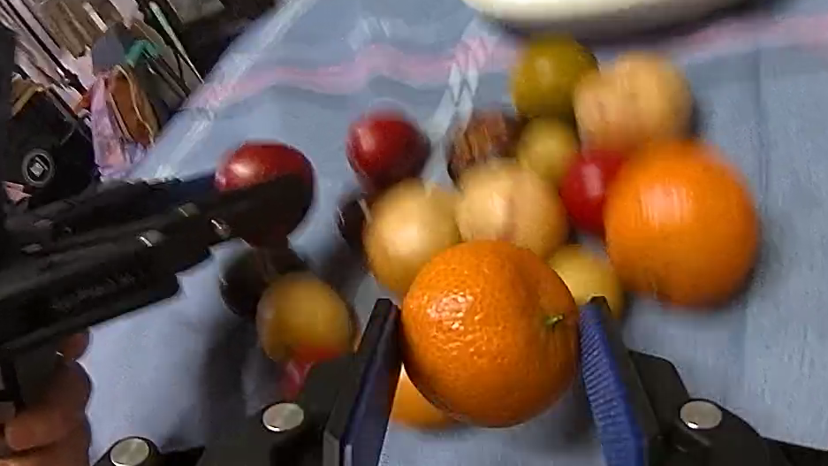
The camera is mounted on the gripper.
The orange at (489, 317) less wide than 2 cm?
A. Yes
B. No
B
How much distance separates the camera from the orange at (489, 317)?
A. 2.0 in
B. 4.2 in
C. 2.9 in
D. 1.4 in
B
